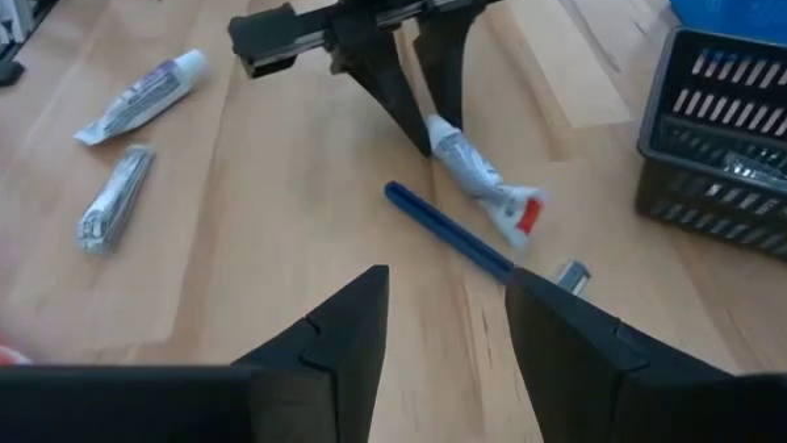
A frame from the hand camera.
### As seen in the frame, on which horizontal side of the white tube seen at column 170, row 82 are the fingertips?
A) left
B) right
B) right

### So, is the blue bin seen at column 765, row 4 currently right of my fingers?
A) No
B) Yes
B) Yes

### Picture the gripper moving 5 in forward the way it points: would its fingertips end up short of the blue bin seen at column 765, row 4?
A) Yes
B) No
A) Yes

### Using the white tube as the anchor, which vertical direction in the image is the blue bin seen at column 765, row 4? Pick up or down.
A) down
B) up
B) up

